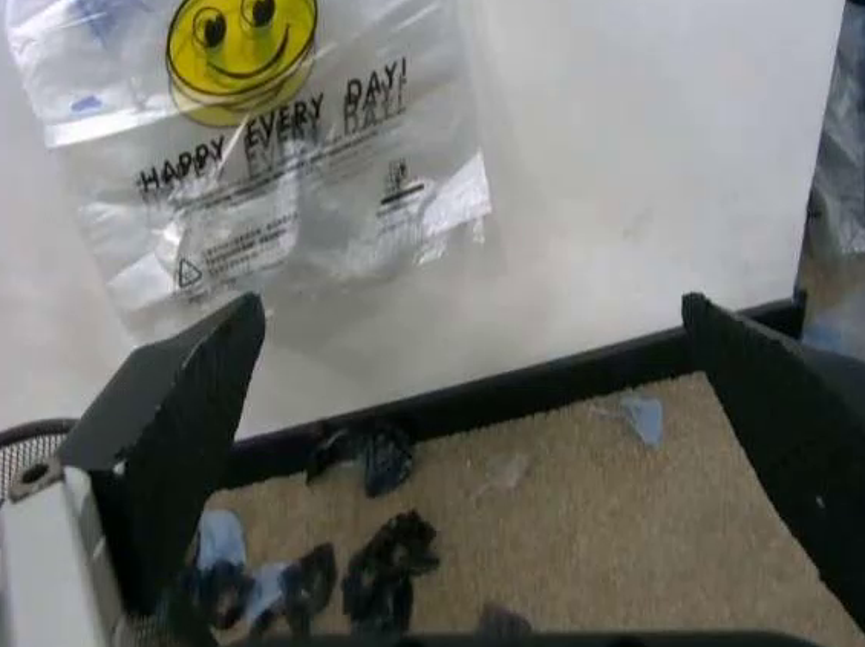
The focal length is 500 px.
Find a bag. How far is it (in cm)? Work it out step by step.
Pixel: (251, 94)
Edge pixels: (46, 139), (465, 72)
Size in the image = √((465 − 46)² + (139 − 72)²) = 424 px
Actual size ≈ 32.3 cm
Depth = focal length × actual size ÷ size in the image = 500 × 32.3 ÷ 424 = 38.1 cm
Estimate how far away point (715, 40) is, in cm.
42.3
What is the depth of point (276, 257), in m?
0.41
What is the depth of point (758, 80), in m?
0.44
